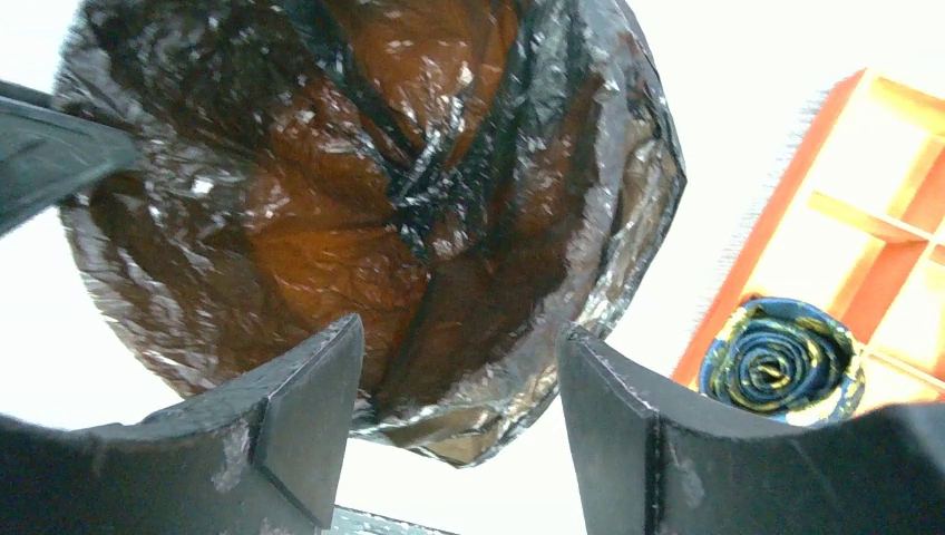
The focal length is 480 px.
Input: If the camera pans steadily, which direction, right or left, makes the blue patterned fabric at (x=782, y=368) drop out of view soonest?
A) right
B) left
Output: B
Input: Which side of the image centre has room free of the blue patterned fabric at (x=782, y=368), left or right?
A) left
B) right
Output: A
